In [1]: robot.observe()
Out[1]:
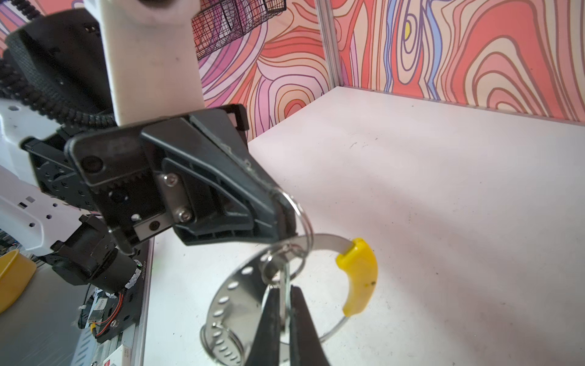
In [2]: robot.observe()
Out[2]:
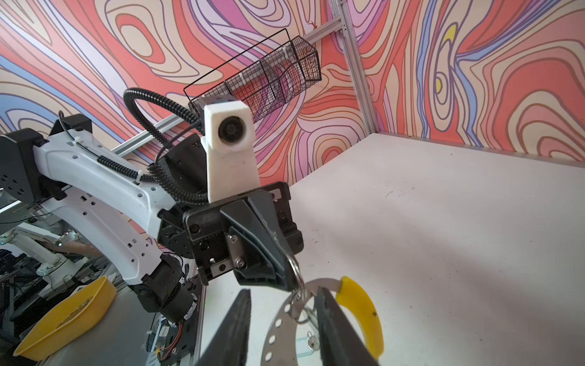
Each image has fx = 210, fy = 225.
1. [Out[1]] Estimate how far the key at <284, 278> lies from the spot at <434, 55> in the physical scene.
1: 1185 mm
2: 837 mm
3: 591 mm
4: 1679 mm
3: 591 mm
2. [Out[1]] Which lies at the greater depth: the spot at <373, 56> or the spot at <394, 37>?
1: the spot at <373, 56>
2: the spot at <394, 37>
1: the spot at <373, 56>
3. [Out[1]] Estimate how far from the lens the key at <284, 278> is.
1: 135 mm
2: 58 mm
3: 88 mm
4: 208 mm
3: 88 mm
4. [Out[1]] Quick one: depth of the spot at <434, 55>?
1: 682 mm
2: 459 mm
2: 459 mm
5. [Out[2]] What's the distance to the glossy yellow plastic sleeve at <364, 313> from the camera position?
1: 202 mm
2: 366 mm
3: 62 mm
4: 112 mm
4: 112 mm
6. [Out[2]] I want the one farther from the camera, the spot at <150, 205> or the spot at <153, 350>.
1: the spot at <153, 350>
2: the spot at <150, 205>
1: the spot at <153, 350>
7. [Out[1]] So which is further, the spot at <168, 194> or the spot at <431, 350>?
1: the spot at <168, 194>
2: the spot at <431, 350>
2: the spot at <431, 350>
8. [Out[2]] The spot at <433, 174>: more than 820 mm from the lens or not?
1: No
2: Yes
1: No
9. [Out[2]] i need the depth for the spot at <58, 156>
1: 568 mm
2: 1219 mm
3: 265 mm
3: 265 mm
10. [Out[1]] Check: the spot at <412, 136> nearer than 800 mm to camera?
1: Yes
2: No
1: Yes
